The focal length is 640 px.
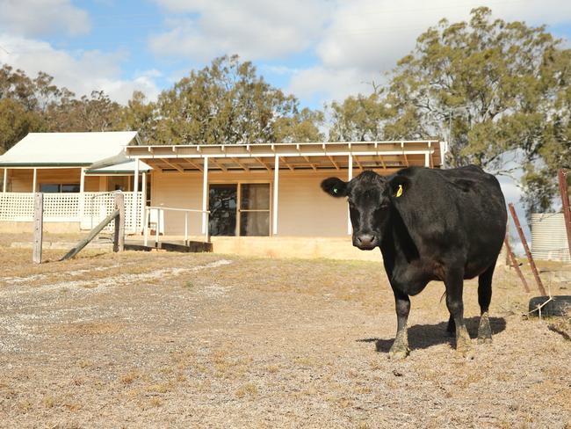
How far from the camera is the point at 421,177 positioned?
252 inches

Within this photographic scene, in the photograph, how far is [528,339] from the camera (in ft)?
22.1

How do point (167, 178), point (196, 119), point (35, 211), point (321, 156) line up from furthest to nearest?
point (196, 119) > point (167, 178) > point (321, 156) > point (35, 211)

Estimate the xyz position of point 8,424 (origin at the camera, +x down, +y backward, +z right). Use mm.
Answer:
(1287, -3914, -1703)

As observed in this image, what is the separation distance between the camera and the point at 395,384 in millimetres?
4887

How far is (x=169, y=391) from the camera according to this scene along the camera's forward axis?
15.3ft

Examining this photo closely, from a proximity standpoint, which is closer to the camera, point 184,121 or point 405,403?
point 405,403

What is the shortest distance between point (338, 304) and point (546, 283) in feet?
19.0

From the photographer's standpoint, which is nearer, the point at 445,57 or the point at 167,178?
the point at 167,178

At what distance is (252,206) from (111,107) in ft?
111

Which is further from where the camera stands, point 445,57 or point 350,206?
point 445,57

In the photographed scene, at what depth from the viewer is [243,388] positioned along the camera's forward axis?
15.6 feet

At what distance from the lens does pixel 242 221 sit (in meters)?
25.3

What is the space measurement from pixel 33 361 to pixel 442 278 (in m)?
3.88

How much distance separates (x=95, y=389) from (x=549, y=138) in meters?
30.6

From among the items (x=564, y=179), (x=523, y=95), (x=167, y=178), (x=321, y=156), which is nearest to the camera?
(x=564, y=179)

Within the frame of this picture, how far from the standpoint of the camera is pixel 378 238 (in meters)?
5.50

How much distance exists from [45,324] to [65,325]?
267 mm

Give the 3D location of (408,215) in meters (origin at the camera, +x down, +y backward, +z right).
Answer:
(0.01, -6.12, 1.18)

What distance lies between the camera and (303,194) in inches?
962

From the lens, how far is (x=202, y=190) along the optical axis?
25.5 metres

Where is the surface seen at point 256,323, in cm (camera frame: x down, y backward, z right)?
(146, -859, -38)

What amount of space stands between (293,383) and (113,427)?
152 centimetres
